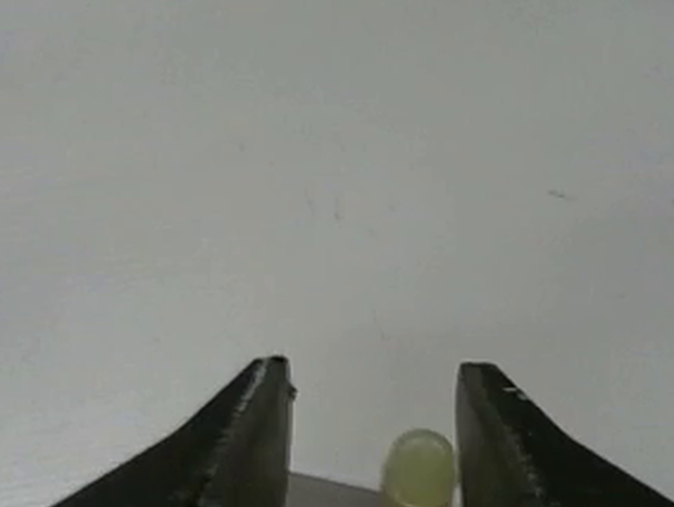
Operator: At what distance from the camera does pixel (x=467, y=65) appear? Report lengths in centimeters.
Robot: 40
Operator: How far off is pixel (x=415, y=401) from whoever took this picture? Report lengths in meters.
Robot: 0.33
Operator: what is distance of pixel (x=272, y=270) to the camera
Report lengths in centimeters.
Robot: 36
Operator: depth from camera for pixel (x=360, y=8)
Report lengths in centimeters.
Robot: 42
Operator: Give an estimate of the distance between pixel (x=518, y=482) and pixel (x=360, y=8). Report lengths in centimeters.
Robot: 36
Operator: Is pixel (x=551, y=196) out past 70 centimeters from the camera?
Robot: nope
